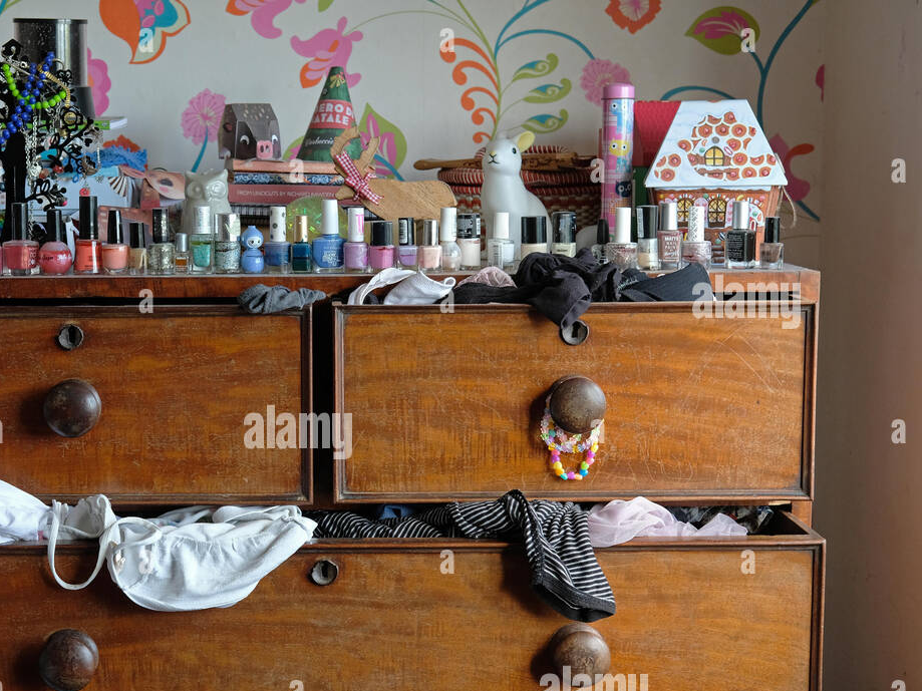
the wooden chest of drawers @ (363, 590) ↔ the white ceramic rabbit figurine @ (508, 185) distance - 0.59 m
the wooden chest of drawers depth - 2.05 m
